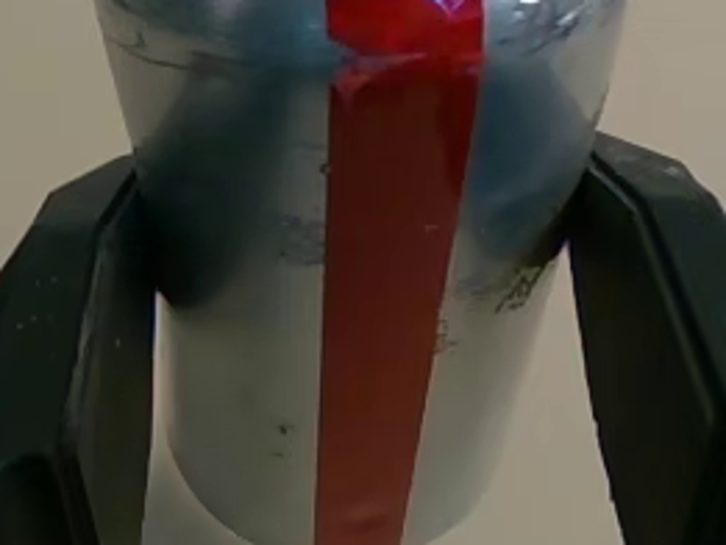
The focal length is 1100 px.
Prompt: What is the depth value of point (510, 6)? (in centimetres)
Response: It's about 8.3 cm away.

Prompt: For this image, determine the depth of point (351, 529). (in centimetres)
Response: Roughly 13.3 cm.

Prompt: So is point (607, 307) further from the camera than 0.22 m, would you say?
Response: Nope.

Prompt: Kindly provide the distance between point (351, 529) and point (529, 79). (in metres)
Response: About 0.065 m, straight-line.

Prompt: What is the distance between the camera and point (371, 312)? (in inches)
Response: That's 4.2 in.

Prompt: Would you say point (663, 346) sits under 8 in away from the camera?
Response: Yep.

